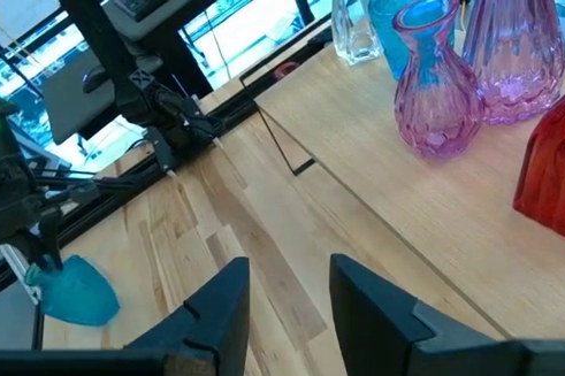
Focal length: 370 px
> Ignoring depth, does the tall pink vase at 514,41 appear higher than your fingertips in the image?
Yep.
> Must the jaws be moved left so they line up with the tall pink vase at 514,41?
Nope.
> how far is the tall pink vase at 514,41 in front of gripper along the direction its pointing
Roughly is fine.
About 17 centimeters.
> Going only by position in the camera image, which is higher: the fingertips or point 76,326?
The fingertips.
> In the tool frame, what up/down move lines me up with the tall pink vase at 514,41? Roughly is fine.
Up: 7 centimeters.
